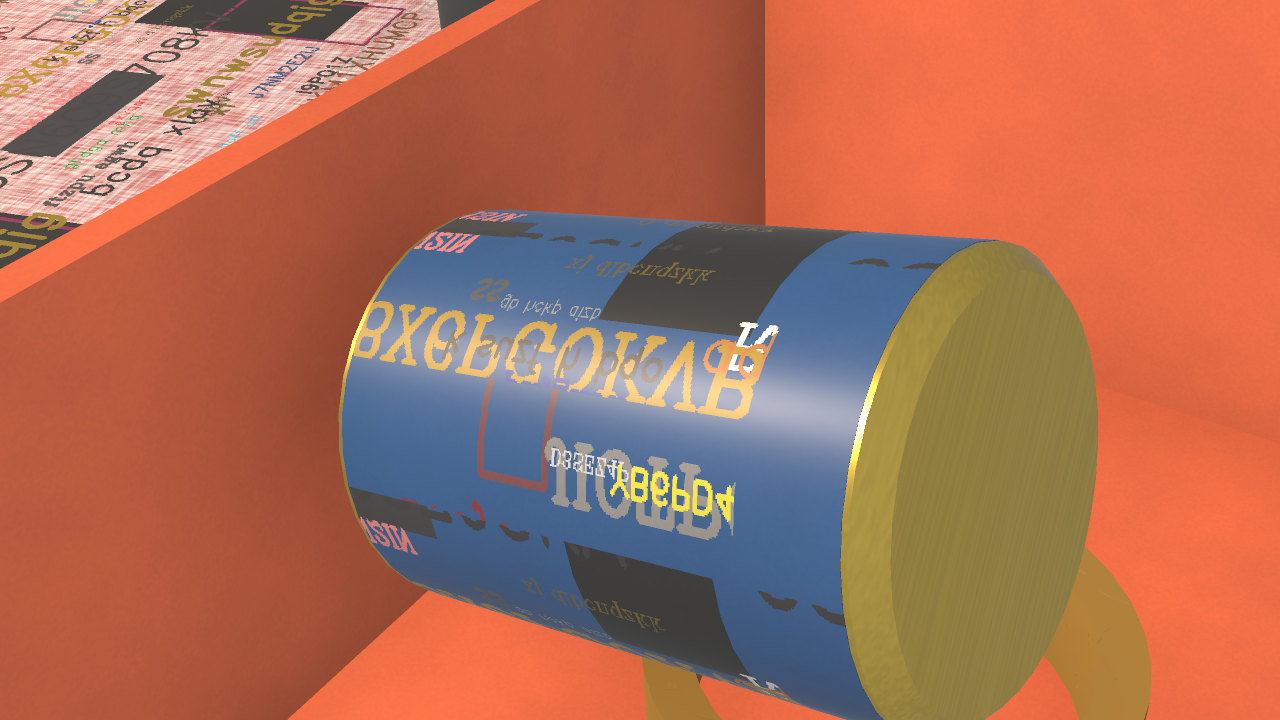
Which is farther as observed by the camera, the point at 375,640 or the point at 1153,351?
the point at 1153,351

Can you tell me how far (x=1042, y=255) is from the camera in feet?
1.19

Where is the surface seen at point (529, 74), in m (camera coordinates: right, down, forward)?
(-0.023, -0.059, 0.300)

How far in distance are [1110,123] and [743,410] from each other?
0.18 metres

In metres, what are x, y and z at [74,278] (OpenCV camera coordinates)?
(-0.086, -0.012, 0.222)

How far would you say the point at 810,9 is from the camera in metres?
0.37

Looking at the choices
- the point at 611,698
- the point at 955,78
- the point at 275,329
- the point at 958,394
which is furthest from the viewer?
the point at 955,78

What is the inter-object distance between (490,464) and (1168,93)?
7.31 inches

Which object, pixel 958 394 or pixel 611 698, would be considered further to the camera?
pixel 611 698

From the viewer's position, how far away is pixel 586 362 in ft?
0.72

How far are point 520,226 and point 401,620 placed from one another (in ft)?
0.35

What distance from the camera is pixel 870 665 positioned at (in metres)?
0.19

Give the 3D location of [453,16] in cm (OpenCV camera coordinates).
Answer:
(-7.1, -13.2, 56.0)

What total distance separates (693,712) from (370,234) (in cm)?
10.6

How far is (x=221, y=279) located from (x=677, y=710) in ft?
0.36

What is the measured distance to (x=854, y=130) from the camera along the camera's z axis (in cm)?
37.7

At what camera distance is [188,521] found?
0.26 m

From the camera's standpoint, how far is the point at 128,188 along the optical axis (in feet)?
1.62

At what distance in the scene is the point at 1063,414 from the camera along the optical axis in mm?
225

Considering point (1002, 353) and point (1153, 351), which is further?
point (1153, 351)

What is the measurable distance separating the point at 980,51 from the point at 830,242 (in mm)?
149

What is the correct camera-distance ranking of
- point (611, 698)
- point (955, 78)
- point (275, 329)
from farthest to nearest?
point (955, 78) → point (611, 698) → point (275, 329)

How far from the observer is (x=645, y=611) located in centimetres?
21.7
